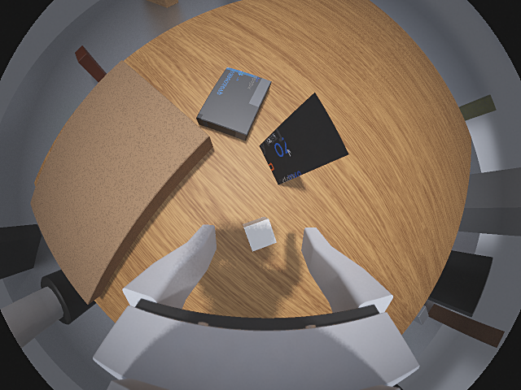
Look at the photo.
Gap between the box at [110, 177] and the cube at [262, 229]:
0.07 m
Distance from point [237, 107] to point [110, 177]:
0.14 m
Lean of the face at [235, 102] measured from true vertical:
90°
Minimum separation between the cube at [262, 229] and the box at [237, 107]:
0.08 m
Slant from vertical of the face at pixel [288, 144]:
17°
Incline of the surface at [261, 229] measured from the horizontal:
0°
